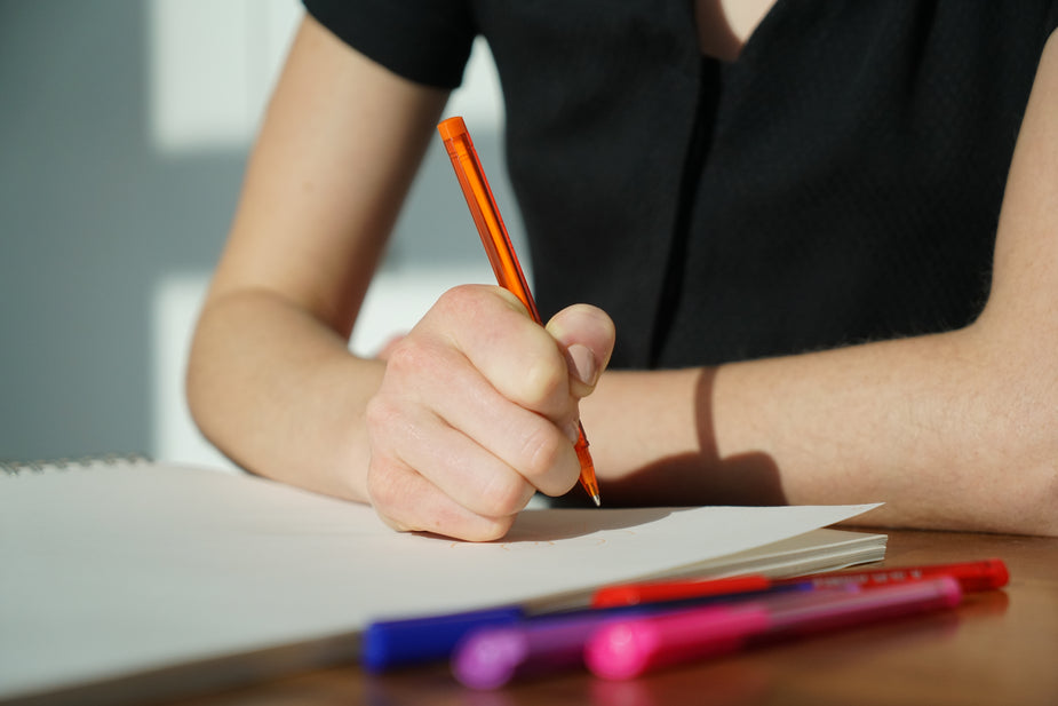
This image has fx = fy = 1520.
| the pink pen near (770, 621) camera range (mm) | 424 |
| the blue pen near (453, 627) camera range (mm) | 407 |
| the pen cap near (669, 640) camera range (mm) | 395 |
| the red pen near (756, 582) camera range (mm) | 458 |
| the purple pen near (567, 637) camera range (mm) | 389 |
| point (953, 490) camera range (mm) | 684 |
